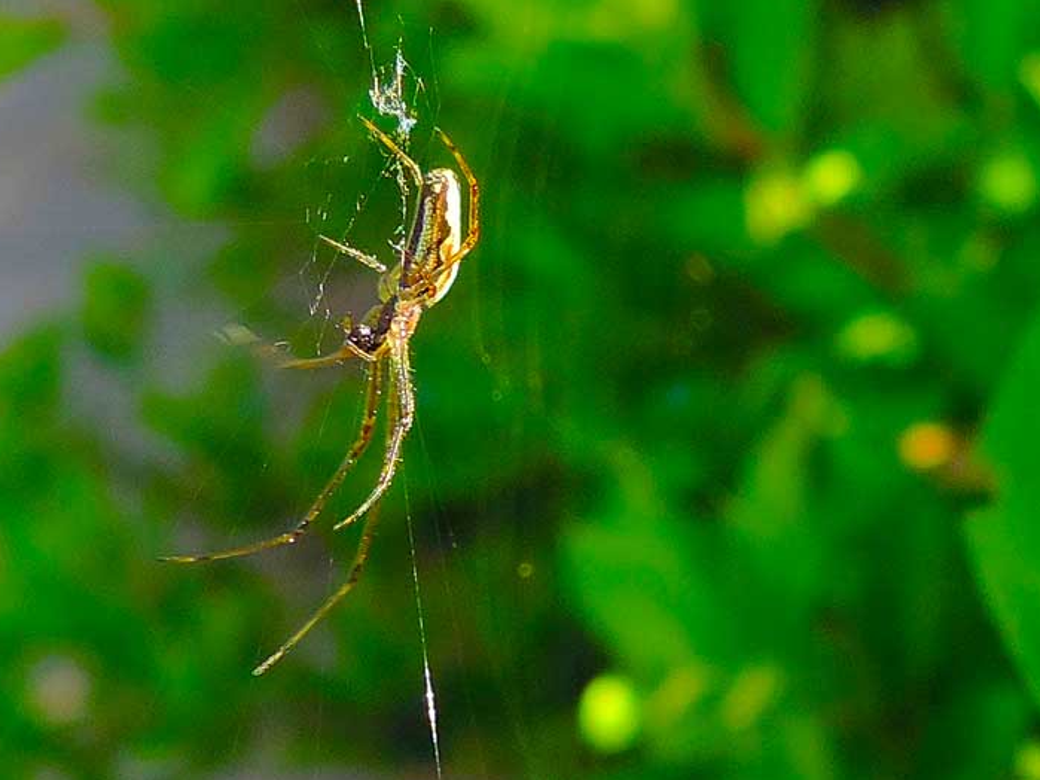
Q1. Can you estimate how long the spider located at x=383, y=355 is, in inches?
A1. 0.9 inches

